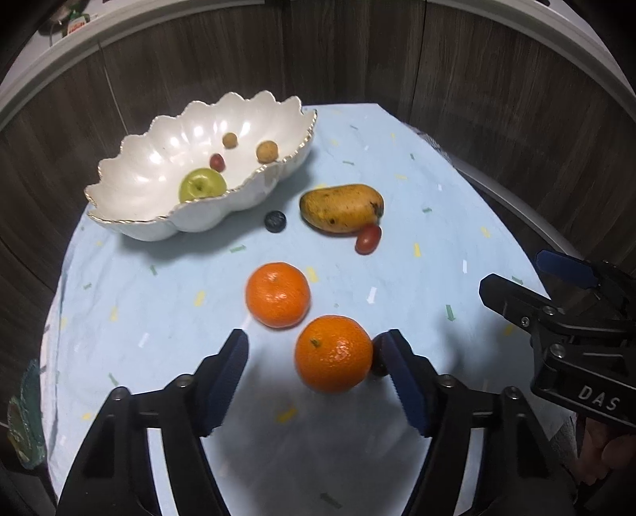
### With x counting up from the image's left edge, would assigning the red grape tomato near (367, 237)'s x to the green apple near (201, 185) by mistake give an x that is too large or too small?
Too large

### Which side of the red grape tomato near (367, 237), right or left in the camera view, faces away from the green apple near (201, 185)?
Right

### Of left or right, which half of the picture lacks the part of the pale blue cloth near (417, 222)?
Left

